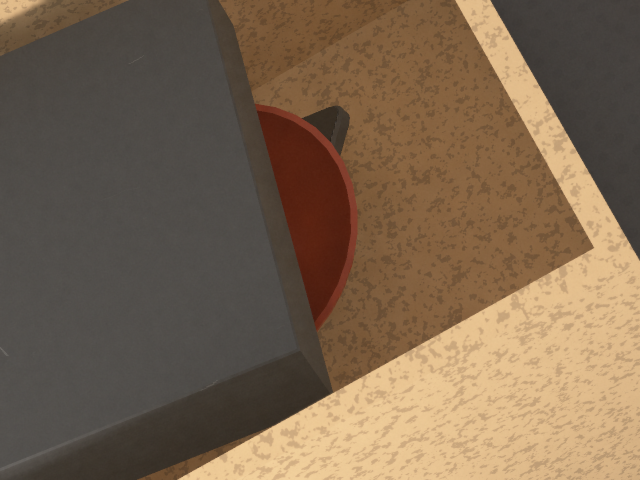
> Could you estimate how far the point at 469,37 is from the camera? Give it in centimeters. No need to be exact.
100
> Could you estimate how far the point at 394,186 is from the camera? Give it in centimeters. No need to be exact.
98
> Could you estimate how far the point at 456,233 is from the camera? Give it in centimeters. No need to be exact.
96
